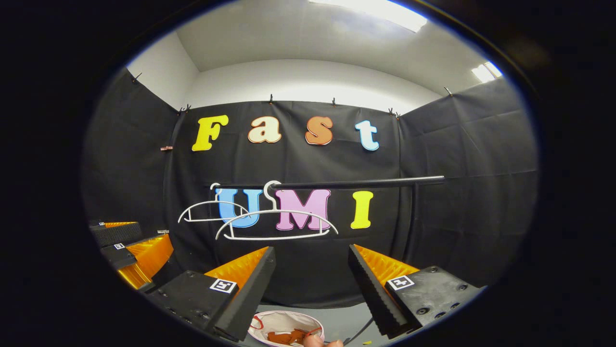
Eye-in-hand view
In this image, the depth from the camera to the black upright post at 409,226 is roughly 23 cm.
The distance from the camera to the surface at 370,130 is 114 cm.
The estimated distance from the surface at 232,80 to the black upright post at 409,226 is 216 cm.
